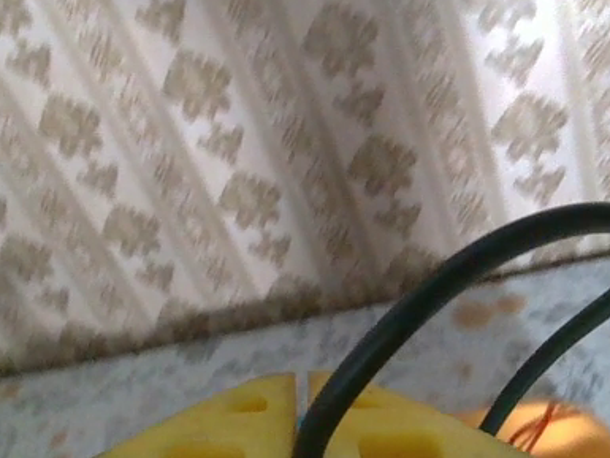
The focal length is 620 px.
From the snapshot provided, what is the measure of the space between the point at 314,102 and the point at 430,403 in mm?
291

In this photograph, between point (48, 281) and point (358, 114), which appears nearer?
point (358, 114)

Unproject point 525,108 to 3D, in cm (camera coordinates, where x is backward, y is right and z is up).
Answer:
(-55.9, 20.1, 11.0)

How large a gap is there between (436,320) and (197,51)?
356mm

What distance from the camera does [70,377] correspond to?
2.536 feet

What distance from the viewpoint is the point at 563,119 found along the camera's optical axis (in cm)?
56.3

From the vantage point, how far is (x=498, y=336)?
600mm

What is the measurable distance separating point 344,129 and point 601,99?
0.761ft

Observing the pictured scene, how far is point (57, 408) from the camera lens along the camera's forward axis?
0.735 metres

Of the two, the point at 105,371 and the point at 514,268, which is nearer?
the point at 514,268

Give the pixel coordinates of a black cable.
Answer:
(487,260)

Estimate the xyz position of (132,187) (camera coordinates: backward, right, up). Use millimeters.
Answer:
(-641, -180, 43)

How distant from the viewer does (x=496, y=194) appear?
61.4 centimetres

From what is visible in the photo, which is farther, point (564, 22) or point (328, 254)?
point (328, 254)

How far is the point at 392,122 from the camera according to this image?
0.577m

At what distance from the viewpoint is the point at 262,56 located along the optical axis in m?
0.547

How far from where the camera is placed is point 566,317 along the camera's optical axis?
58.9 centimetres

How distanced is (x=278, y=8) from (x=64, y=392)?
52.4cm
